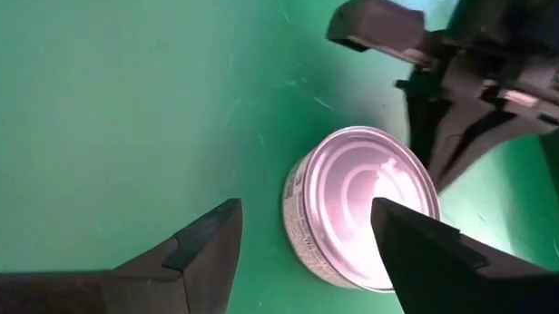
Determine whether the spot at pixel <550, 158> or the spot at pixel <181, 173> is closer to the camera.
the spot at pixel <181, 173>

Determine whether the spot at pixel <35, 236> or the spot at pixel <265, 59> is closer to the camera.
the spot at pixel <35, 236>

Determine whether the spot at pixel <426, 140> or the spot at pixel <93, 174> is closer to the camera.
the spot at pixel <93, 174>

